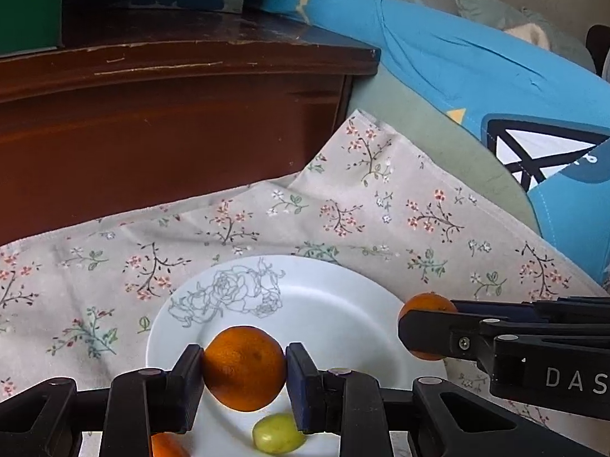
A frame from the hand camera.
Applying a synthetic depth-of-field filter focused right near the lens, which would lose less detail, the orange located at column 242, row 365 or the green fruit located at column 276, row 435? -> The orange.
Trimming the image from the top edge downward, which of the green fruit located at column 276, row 435 or the orange located at column 242, row 365 stays visible longer? -> The green fruit.
